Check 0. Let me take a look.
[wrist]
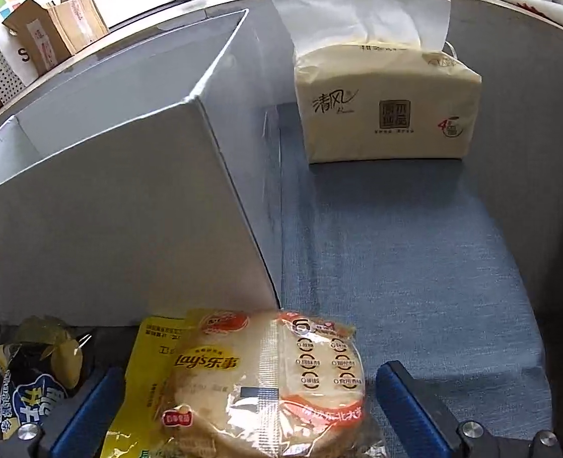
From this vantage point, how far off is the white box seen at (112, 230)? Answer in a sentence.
The white box seen at (112, 230) has a depth from the camera of 10.2 cm.
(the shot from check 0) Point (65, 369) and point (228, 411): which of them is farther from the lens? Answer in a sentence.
Comparing point (65, 369) with point (228, 411), the object at greater depth is point (65, 369).
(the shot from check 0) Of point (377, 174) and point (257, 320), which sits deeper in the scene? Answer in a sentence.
Comparing point (377, 174) with point (257, 320), the object at greater depth is point (377, 174).
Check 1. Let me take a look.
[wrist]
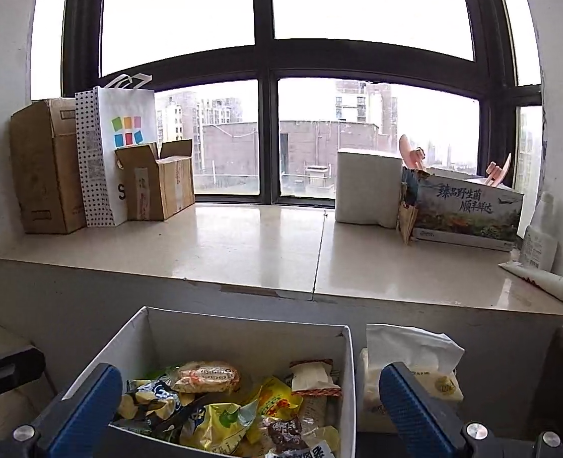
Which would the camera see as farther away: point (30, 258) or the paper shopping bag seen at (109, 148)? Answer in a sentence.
In terms of distance to the camera, between point (30, 258) and the paper shopping bag seen at (109, 148) the larger belongs to the paper shopping bag seen at (109, 148).
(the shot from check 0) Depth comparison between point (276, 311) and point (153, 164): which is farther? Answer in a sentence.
Ranking point (276, 311) and point (153, 164) by depth, the farther comes out as point (276, 311).
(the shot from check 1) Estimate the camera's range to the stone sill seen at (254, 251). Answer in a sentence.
The camera is separated from the stone sill seen at (254, 251) by 59.0 cm.
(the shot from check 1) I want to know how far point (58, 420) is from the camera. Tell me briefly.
The depth of point (58, 420) is 5.8 cm.
